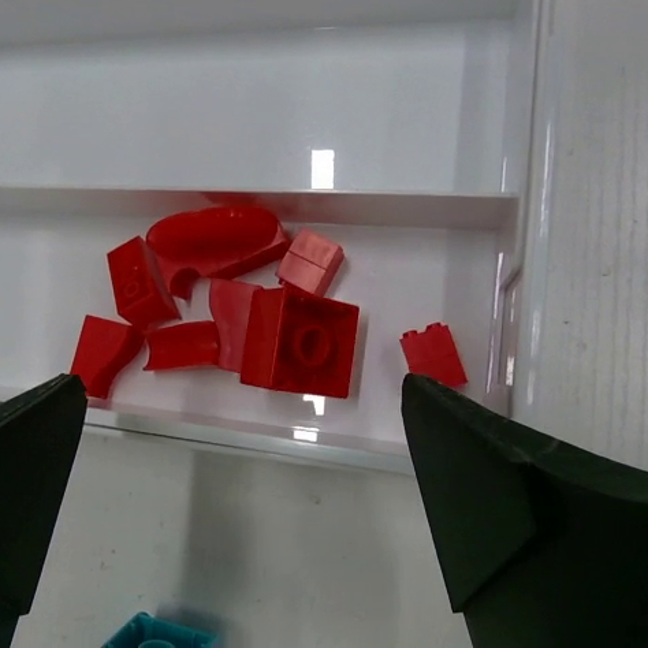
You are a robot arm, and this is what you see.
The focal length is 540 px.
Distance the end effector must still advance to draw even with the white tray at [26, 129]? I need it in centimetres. 13.9
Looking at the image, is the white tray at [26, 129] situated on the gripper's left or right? left
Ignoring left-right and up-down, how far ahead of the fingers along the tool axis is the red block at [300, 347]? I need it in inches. 0.8
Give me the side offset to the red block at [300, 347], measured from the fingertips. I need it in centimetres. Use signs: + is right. +1.9
